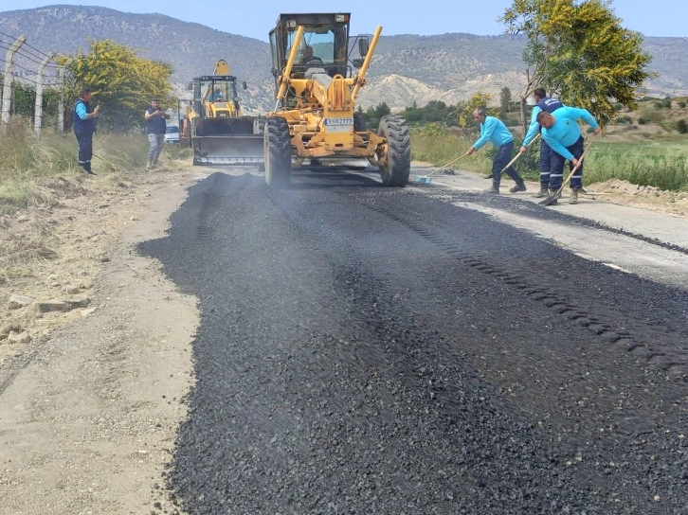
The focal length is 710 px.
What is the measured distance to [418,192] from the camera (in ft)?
37.5

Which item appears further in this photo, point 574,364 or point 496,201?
point 496,201

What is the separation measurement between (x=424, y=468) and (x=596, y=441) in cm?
76

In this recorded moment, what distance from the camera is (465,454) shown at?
2938mm

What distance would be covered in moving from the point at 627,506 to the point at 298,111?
37.5 feet

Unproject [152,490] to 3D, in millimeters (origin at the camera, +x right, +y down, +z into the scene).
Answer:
(-754, 917, 2801)

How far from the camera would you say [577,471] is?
2801 mm

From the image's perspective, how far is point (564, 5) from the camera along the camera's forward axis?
50.5 ft

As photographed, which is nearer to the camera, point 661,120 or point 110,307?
point 110,307

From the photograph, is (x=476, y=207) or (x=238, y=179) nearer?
(x=476, y=207)

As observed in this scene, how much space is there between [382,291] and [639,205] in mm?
6505

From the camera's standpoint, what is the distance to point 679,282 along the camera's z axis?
5496 mm

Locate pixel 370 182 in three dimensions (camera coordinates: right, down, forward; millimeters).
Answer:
(500, -1445, 13680)

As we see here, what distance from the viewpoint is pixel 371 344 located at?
13.4ft

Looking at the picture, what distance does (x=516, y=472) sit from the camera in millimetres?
2799

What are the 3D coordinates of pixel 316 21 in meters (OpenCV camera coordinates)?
(-0.52, -4.42, 13.34)

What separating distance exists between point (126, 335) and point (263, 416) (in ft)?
5.00

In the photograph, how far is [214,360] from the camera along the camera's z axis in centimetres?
399

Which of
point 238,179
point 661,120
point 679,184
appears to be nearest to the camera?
point 679,184

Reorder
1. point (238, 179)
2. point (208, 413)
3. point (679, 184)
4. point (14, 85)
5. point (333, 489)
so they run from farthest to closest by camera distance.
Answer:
point (14, 85), point (238, 179), point (679, 184), point (208, 413), point (333, 489)

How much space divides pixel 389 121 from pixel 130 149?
8.57m

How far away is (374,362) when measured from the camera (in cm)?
384

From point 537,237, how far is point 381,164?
18.8 ft
